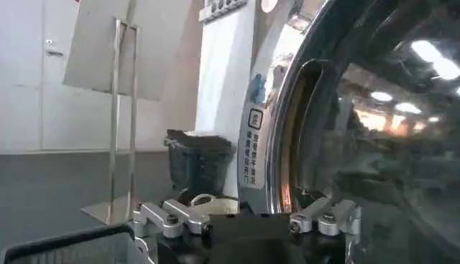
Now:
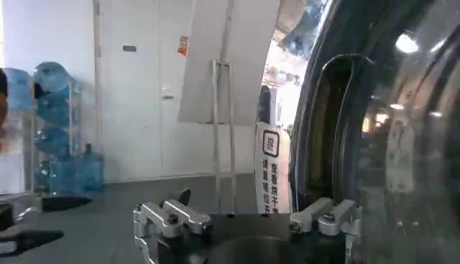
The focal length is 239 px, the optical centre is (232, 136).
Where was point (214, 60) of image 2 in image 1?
[118, 19]
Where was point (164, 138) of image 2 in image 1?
[46, 103]
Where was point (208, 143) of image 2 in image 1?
[106, 114]
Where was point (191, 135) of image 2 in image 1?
[85, 103]
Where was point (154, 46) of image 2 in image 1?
out of view
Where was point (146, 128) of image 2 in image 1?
[18, 88]
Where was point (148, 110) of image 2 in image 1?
[22, 65]
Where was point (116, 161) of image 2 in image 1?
out of view
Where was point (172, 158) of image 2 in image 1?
[57, 129]
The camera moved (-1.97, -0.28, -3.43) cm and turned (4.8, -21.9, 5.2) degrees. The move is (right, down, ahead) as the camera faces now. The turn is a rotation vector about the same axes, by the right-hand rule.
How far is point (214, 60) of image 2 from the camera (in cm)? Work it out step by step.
In image 1: (118, 19)
Lens distortion: small
Without the rotation = (118, 19) rotated by (-4.8, 21.9, -5.2) degrees = (211, 59)
Disparity in x = 211 − 214 = -3 px, too small to triangulate
Depth ≈ 139.3 cm
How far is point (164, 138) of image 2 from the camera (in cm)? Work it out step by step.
In image 1: (46, 103)
Lens distortion: small
Without the rotation = (46, 103) rotated by (-4.8, 21.9, -5.2) degrees = (163, 138)
Disparity in x = 163 − 164 = -1 px, too small to triangulate
Depth ≈ 317.9 cm
